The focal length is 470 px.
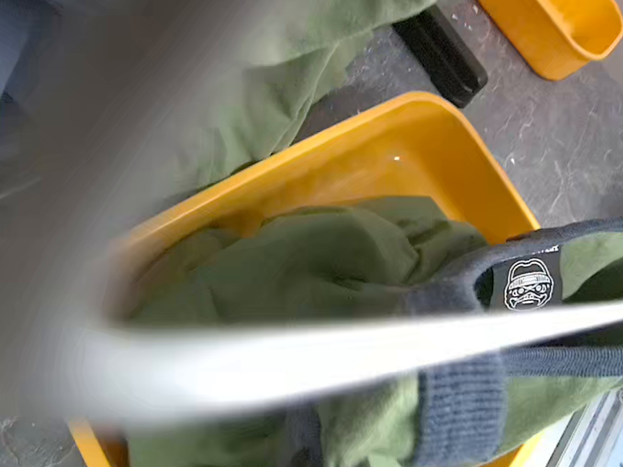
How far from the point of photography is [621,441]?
0.448 m

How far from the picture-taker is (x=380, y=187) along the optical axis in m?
0.418

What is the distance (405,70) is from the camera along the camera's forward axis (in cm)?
49.7

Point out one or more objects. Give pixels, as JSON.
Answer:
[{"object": "white wire hanger", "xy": [385, 351]}]

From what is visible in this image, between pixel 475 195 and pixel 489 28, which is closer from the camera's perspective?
pixel 475 195

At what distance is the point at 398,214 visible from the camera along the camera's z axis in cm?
38.9

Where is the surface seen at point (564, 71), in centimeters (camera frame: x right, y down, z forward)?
(32.5, -19.6, 57.9)

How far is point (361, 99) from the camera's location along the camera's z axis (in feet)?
1.502

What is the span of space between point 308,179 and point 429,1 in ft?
0.745

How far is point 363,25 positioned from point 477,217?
29.4 cm

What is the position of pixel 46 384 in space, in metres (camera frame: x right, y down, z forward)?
(-0.154, 0.082, 0.284)

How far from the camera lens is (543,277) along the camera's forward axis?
0.150 metres

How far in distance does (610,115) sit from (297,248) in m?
0.579

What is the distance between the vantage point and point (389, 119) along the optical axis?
386mm

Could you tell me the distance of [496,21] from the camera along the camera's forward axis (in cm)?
59.1

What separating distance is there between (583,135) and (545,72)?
9.2cm
